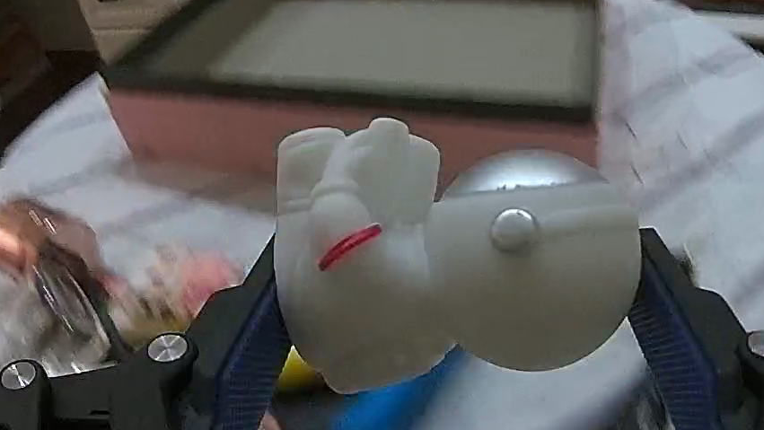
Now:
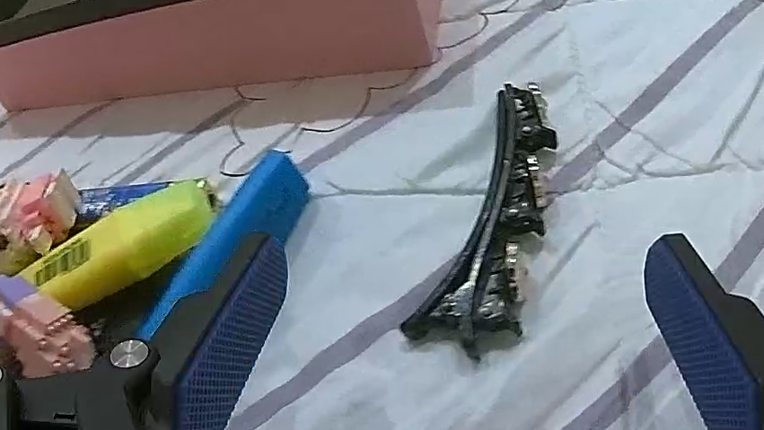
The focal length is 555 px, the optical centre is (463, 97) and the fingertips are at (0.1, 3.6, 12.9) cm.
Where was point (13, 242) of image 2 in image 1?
[178, 316]
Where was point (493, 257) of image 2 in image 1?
[654, 392]
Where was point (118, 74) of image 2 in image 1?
[268, 156]
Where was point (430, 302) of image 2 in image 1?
[598, 422]
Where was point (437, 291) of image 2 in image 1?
[603, 414]
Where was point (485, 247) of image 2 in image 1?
[648, 383]
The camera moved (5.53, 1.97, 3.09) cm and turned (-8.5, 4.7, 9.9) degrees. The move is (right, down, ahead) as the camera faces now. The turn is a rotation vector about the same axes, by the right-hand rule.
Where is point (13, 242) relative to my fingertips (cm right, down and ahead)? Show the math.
Match in image 1: (178, 316)
Lens distortion: too large to triangulate
Depth by eye ≈ 14.5 cm
Right of the camera ≈ -16.1 cm
Down from the camera ≈ 5.2 cm
Offset = (right, down, depth) - fingertips = (-16.1, 5.2, 14.5) - (0.1, 3.6, 12.9) = (-16.2, 1.6, 1.6) cm
Would closing now pinch that exact spot? no
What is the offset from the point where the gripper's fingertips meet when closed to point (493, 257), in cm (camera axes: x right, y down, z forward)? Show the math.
Match in image 1: (654, 392)
Lens distortion: too large to triangulate
Depth by eye ≈ 14.4 cm
Right of the camera ≈ 0.8 cm
Down from the camera ≈ 4.3 cm
Offset = (right, down, depth) - fingertips = (0.8, 4.3, 14.4) - (0.1, 3.6, 12.9) = (0.7, 0.7, 1.5) cm
Would closing now pinch that exact spot? maybe
